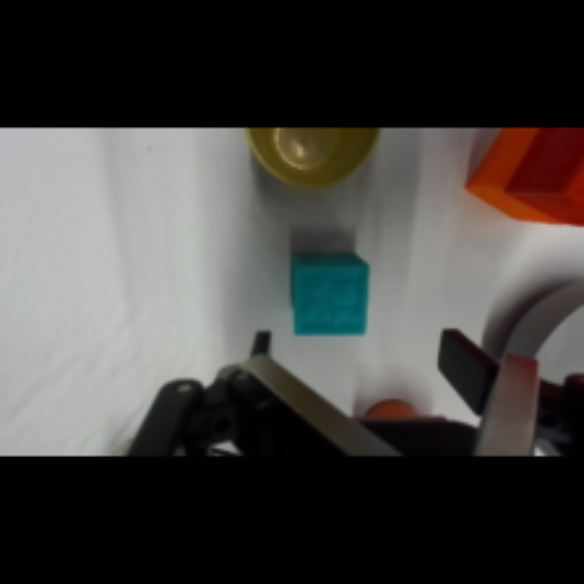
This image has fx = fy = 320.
Query: The orange block at (535, 170) vs point (181, 275): is the first one nearer the camera? Reply YES or NO.
Result: YES
Query: In this picture, how far from the camera is the yellow cup at (314, 149)?
Result: 251 mm
Query: How far is point (426, 168) from me, looking through this camera?
Result: 260 mm
Query: Depth to the blue cube at (329, 293), please.
Result: 234 mm
Query: Which is further off, point (121, 394) or point (275, 178)?
Result: point (121, 394)
Query: Let me know the depth of point (191, 269).
Result: 278 mm
Query: does point (543, 217) sit further than 100 mm away from the lens
Reply YES or NO.
Result: YES
